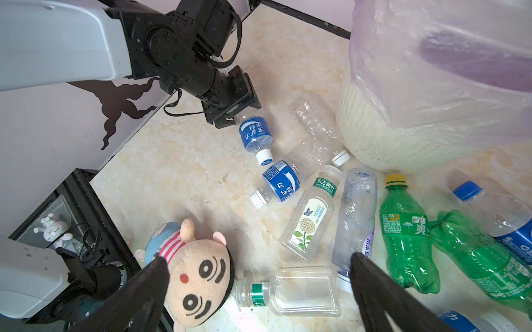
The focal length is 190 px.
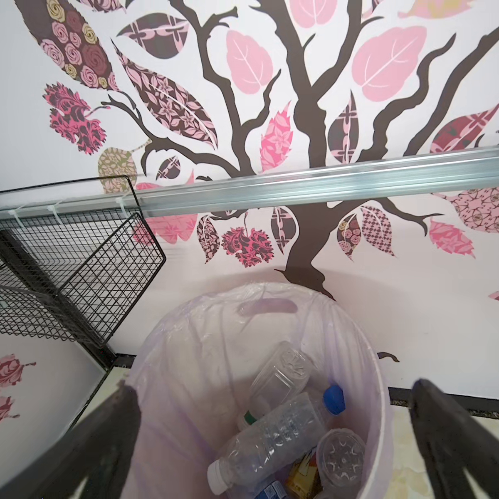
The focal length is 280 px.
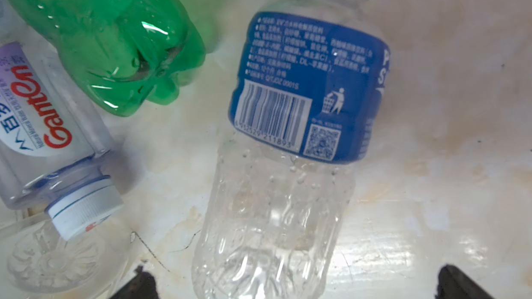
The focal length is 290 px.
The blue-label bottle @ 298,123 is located 5.0 centimetres from the end effector's fingertips.
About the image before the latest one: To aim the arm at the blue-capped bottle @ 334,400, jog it 8.9 centimetres right and 28.1 centimetres down.
